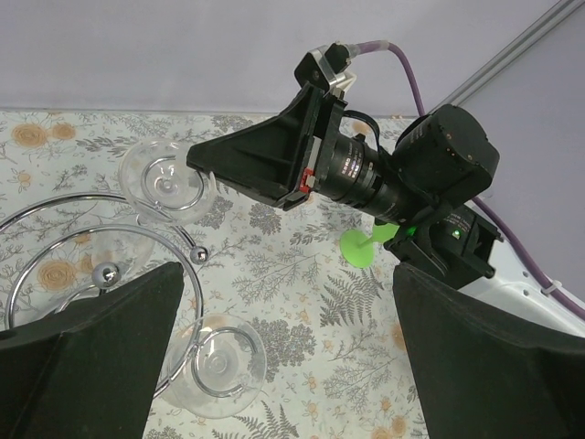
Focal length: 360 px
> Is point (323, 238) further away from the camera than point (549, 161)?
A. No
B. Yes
A. No
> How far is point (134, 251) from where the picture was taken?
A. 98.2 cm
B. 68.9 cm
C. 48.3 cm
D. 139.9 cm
C. 48.3 cm
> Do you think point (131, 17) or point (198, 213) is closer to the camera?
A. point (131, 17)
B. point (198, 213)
B. point (198, 213)
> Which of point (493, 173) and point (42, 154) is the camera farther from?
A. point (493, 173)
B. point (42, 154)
B. point (42, 154)
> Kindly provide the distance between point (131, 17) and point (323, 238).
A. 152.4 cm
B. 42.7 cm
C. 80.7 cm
B. 42.7 cm
